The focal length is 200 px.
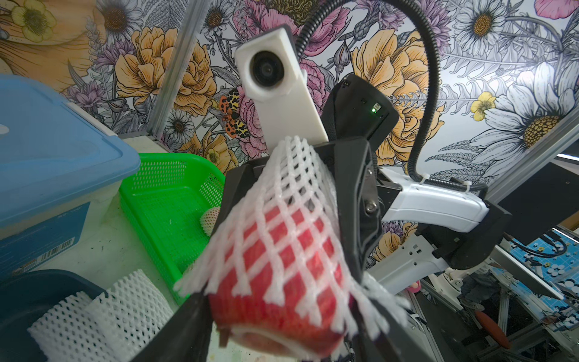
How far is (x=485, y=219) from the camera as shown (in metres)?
0.323

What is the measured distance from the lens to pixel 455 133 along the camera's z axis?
1.948ft

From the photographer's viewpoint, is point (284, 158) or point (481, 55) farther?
point (481, 55)

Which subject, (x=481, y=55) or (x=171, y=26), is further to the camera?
(x=171, y=26)

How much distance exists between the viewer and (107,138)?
1.113ft

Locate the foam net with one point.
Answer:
[291, 175]

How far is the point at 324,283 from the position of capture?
0.239 ft

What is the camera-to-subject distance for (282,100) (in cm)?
14.5

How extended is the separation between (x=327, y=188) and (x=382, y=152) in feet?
2.047

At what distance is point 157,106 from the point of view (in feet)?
2.416

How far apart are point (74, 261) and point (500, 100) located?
1018mm

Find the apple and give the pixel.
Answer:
(275,251)

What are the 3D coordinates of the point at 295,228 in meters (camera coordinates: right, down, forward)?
(0.005, 0.021, 0.084)

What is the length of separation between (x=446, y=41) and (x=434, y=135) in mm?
230

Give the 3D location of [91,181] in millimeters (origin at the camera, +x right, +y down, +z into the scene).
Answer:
(-256, 8, 271)

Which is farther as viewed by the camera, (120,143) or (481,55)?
(481,55)

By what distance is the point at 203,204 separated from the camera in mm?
608

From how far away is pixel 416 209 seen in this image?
30.6cm

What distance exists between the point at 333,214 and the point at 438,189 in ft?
1.017
